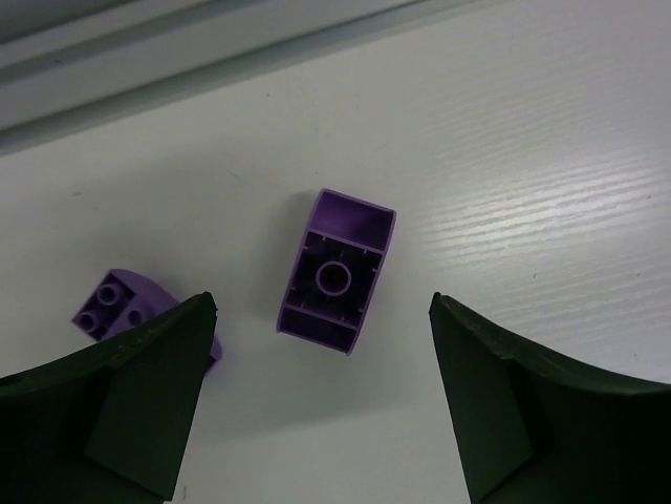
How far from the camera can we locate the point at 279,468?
0.667 ft

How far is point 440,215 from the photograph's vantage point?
0.620 ft

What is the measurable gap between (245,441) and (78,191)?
5.76 inches

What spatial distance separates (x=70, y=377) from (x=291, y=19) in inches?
6.74

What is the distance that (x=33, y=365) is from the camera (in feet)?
0.67

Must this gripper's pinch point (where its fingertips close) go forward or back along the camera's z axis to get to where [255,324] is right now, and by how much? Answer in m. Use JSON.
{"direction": "forward", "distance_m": 0.048}

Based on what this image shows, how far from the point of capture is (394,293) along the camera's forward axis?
193mm

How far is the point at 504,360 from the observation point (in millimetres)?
85

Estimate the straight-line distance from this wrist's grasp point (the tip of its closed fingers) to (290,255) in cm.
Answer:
5.0

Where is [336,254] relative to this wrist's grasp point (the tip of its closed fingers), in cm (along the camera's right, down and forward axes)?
(0.5, -1.8, 0.9)

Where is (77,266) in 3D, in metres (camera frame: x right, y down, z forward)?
(-0.128, 0.007, 0.199)

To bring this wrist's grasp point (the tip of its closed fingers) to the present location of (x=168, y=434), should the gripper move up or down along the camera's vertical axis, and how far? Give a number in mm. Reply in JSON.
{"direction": "down", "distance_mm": 30}

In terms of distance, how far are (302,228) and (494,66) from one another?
0.370 feet

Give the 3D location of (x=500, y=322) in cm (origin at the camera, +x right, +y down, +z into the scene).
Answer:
(7.5, 3.3, 19.2)

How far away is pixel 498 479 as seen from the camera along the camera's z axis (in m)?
0.09

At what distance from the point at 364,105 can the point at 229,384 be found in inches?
5.81

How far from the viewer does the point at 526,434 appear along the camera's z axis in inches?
2.93

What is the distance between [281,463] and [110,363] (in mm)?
145

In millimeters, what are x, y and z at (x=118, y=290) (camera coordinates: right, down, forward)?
(-97, 17, 180)

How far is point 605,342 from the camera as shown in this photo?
0.624 ft

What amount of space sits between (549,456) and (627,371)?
16.1 centimetres

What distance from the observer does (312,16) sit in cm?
18.4
